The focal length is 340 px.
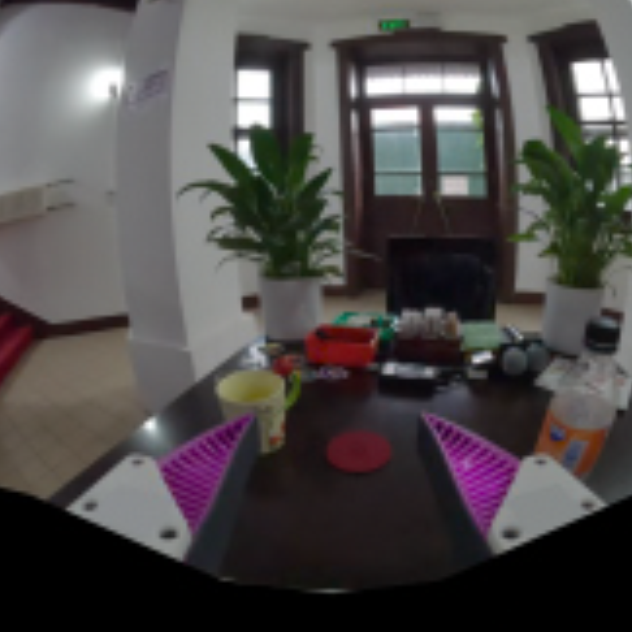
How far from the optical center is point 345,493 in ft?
1.202

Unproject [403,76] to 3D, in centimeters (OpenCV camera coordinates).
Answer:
(98.9, -274.0, 311.1)

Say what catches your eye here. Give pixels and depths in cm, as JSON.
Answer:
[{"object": "dark table", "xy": [333, 520], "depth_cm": 32.6}]

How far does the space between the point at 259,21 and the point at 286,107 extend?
1.155 m

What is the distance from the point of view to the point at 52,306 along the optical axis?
2714 mm

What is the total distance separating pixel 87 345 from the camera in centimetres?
272.2

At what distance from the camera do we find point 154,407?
1728mm

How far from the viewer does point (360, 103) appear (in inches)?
129.66

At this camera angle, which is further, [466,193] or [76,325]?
[466,193]

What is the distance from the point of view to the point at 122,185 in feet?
4.446

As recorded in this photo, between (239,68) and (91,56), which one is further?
(239,68)

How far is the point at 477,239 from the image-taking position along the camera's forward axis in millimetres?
1176

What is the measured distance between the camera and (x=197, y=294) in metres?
1.513

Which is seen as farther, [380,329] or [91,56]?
[91,56]

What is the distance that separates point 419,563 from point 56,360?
3.198 m

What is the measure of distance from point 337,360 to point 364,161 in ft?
11.288

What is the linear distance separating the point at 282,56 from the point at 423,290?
11.748 feet

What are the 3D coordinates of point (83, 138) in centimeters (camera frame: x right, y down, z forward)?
(-236.4, -167.4, 243.0)
